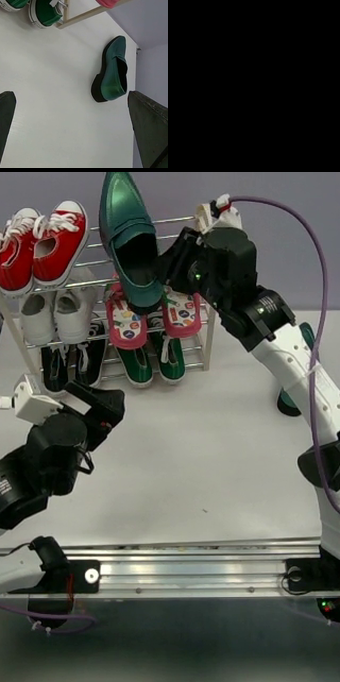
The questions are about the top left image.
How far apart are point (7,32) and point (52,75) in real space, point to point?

6.4in.

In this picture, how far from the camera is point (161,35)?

37.5in.

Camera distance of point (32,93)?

19.7in.

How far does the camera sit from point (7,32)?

18.3in.

